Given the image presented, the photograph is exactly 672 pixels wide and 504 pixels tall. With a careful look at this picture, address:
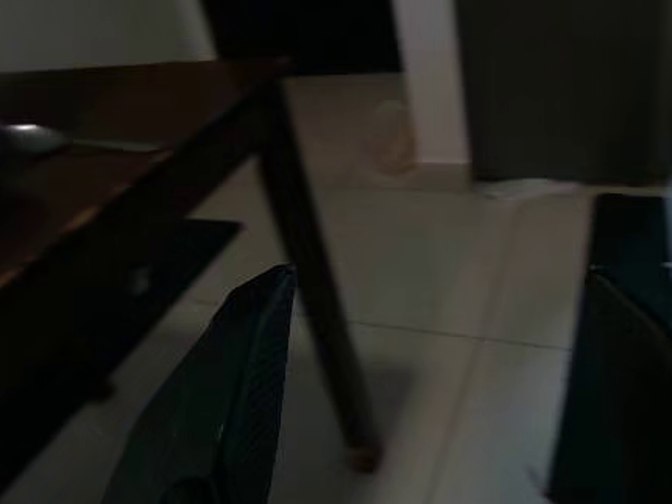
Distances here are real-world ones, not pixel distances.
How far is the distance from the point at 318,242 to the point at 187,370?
68.8 cm

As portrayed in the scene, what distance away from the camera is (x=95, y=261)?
1.556ft

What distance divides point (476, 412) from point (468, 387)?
52mm

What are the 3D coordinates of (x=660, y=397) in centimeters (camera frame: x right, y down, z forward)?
(4.2, 1.9, 8.1)

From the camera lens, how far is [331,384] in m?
0.899

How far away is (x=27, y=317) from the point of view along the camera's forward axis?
43.3 centimetres

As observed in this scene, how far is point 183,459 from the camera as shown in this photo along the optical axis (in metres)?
0.071

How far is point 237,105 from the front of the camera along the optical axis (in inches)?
23.36

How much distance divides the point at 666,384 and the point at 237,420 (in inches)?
2.10

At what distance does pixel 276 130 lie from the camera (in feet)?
2.172

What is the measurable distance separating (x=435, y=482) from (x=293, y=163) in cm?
52.9

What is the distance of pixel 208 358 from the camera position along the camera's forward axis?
0.084m

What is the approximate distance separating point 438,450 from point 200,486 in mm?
961

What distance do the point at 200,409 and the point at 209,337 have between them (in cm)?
1.5

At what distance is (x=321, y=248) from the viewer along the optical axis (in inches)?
30.70

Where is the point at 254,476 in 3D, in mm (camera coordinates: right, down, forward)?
(-10, 28, 83)

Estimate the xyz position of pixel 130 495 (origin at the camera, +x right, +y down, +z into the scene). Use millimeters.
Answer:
(-21, 25, 68)

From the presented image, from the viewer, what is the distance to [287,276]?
105 mm
